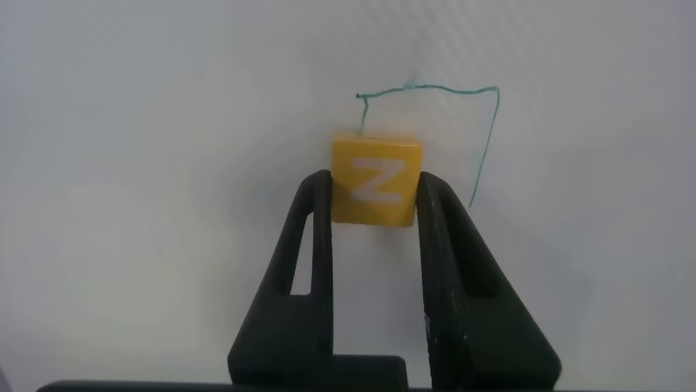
camera-to-drawn green square located at [477, 131] distance	13 cm
camera-to-spot at pixel [474, 270] distance	9 cm
camera-to-spot at pixel [610, 321] distance	17 cm
camera-to-spot at pixel [53, 320] distance	19 cm
camera-to-spot at pixel [257, 84] distance	13 cm
camera-to-spot at pixel [522, 59] distance	12 cm
depth to the spot at pixel [603, 359]	18 cm
the spot at pixel [467, 76] camera range	12 cm
